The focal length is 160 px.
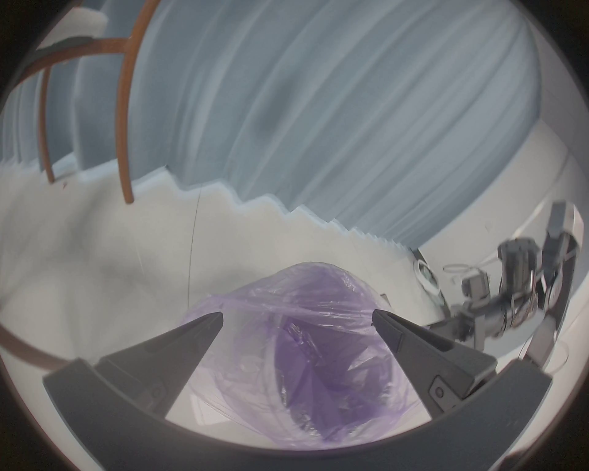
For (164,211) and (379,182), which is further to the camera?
(379,182)

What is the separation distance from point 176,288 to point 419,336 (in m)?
0.405

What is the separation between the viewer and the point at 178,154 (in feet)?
1.239

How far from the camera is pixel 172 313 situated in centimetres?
25.9

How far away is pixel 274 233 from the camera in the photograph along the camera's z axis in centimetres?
58.7

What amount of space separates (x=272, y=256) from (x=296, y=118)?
1.351 feet

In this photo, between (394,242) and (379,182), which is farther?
(394,242)

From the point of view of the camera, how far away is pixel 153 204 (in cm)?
36.5

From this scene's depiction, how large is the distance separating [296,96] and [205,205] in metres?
0.417

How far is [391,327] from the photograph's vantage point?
6.8cm

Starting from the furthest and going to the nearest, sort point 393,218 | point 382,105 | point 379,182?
point 393,218, point 379,182, point 382,105

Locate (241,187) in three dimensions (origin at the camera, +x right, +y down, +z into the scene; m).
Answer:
(-0.181, -0.163, 0.518)

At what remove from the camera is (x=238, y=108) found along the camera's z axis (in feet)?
1.128

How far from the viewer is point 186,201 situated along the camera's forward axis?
44.5 centimetres

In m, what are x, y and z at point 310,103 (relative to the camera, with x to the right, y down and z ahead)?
(0.044, -0.344, 0.341)

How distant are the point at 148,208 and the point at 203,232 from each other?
0.596 feet

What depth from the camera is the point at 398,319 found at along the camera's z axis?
0.225ft

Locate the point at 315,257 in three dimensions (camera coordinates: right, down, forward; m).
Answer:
(0.087, 0.090, 0.633)

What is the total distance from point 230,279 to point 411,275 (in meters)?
1.548

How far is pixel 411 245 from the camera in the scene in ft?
5.027

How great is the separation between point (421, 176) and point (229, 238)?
3.291ft

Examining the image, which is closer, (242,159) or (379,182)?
(242,159)

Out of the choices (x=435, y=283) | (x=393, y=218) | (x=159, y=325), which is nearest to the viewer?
(x=159, y=325)
